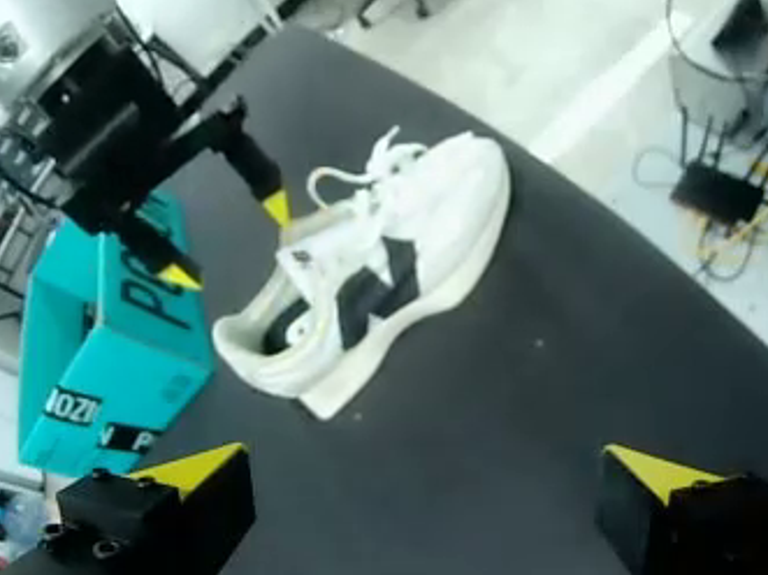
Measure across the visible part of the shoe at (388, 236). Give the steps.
Real size ≈ 26.0 cm
Edges: (286, 397), (453, 137)
Apparent size = √((453 - 286)² + (397 - 137)²) = 309 px
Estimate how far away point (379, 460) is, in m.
0.377
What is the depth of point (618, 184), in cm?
112.8
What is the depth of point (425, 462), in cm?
35.7
